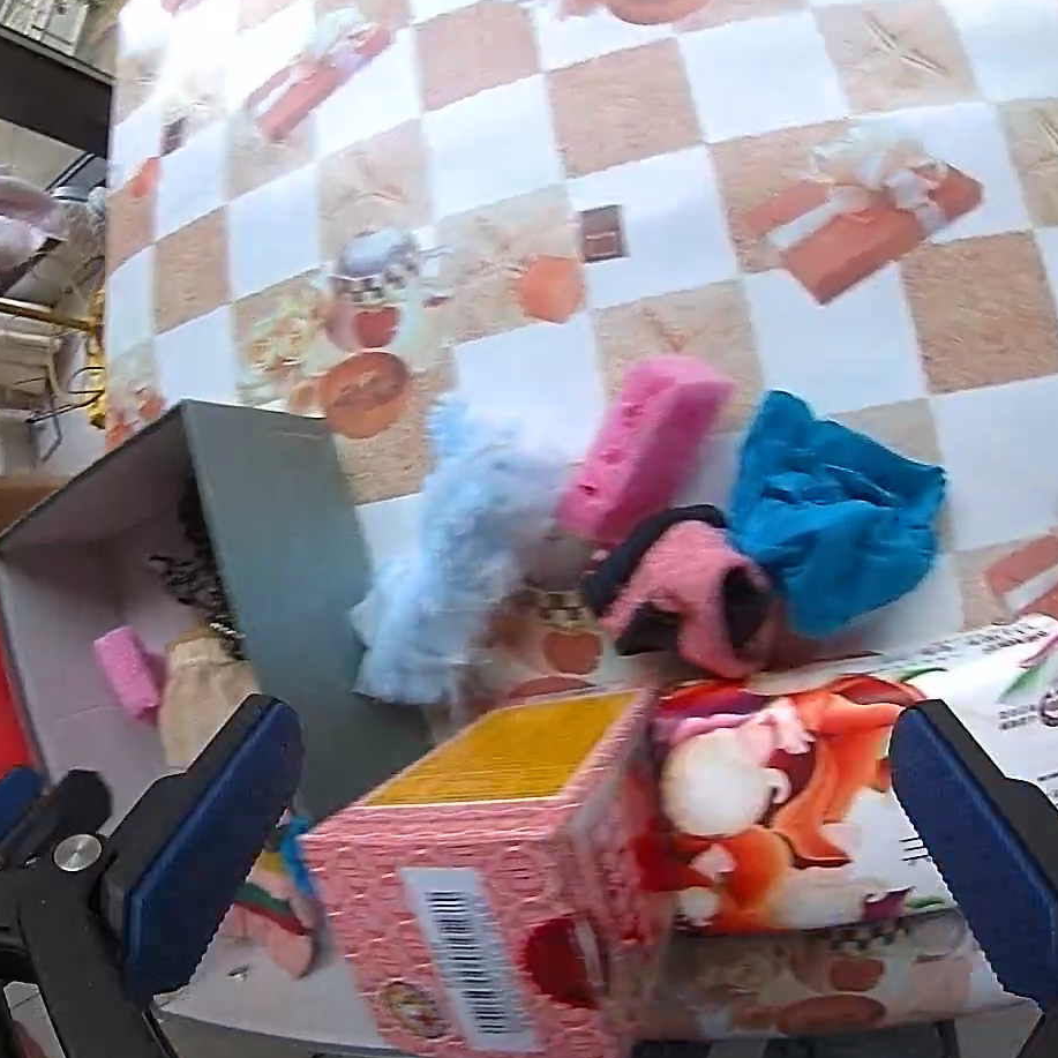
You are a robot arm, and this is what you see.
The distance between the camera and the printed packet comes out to 20.8 centimeters.
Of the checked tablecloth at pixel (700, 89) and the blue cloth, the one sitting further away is the checked tablecloth.
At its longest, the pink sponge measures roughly 7.6 centimeters.
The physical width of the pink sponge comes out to 3.8 centimeters.
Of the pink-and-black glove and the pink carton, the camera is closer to the pink carton.
